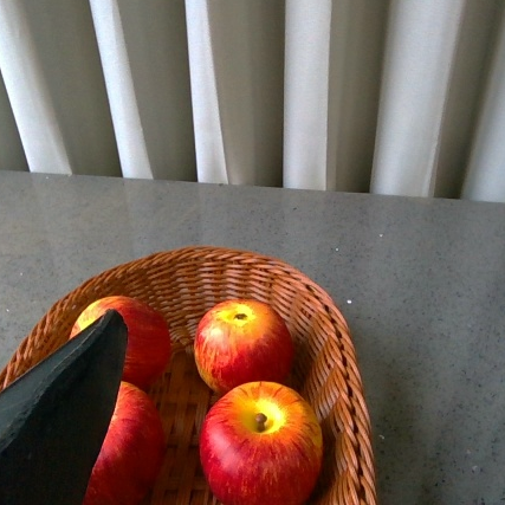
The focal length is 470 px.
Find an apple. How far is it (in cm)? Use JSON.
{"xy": [261, 440], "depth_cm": 25.2}
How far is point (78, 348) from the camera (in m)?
0.084
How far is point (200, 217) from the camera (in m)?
0.621
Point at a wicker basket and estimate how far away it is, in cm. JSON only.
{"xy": [182, 280], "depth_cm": 42.6}
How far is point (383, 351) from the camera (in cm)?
42.2
